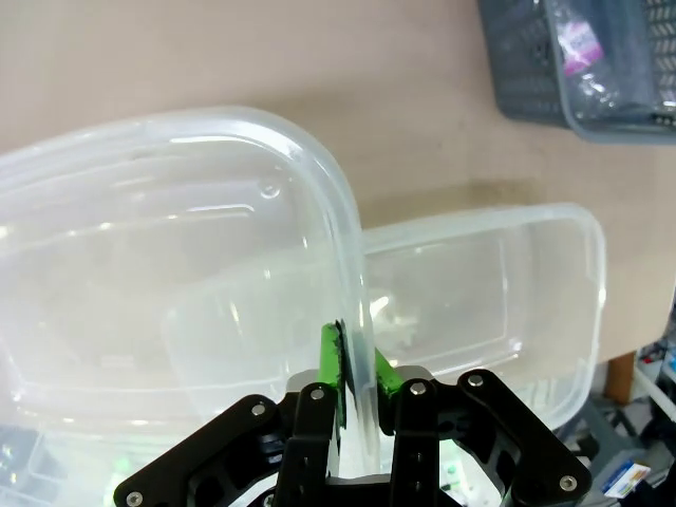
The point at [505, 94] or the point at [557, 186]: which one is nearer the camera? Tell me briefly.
Should be the point at [505, 94].
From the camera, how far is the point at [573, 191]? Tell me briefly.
Looks like 31.5 centimetres.
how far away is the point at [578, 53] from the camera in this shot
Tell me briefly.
The depth is 22.5 centimetres.
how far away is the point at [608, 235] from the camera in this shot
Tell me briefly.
32.9 centimetres or so.
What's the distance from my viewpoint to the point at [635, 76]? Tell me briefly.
It's roughly 26.2 centimetres from the lens.
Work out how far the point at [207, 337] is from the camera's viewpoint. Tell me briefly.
It's about 28.6 centimetres away.
